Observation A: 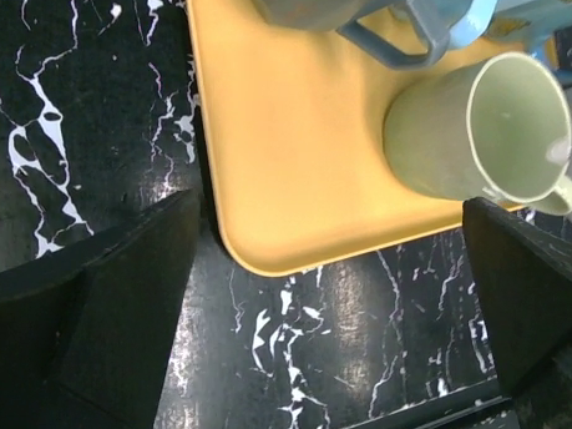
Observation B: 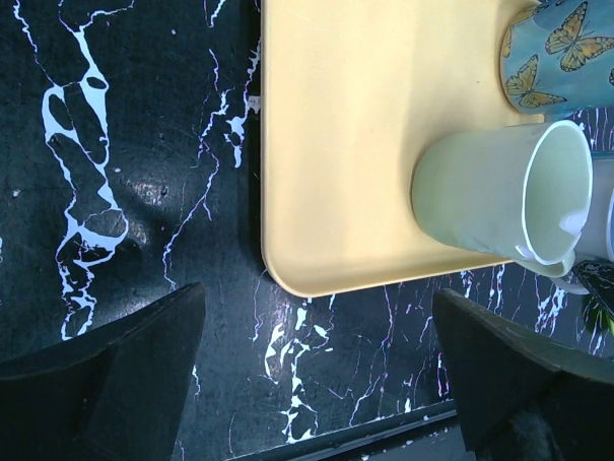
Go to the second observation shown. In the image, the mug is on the right.
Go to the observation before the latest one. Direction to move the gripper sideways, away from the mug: left.
